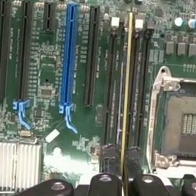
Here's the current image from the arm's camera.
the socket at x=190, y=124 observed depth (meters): 0.27
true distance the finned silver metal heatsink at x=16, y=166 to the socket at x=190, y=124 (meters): 0.16
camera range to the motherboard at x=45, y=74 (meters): 0.27
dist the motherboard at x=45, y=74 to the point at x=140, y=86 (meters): 0.09
